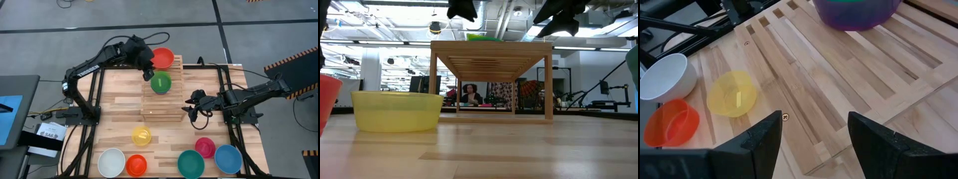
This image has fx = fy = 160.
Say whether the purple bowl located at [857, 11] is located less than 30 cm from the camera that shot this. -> Yes
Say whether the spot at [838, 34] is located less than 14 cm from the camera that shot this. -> No
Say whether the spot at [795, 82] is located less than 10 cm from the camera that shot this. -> No
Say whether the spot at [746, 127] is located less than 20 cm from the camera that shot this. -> No
